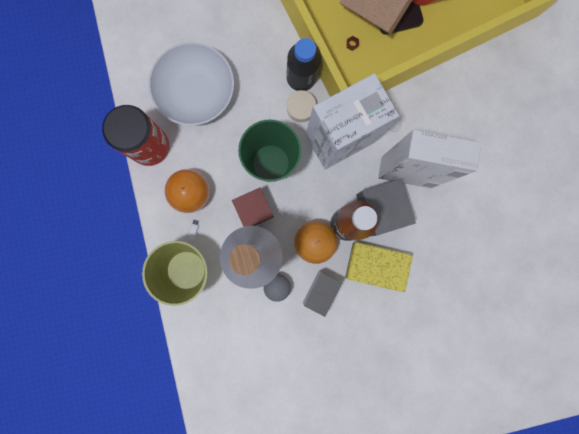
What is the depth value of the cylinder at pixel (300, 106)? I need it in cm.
Approx. 75.2 cm.

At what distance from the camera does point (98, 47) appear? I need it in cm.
Approx. 166.1 cm.

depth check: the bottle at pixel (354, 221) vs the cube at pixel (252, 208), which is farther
The cube.

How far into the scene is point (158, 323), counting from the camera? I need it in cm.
Approx. 160.6 cm.

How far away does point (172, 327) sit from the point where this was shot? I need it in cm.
Approx. 74.6 cm.

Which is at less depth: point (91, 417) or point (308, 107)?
Point (308, 107).

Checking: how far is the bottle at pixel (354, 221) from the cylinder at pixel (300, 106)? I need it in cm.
Approx. 24.8 cm.

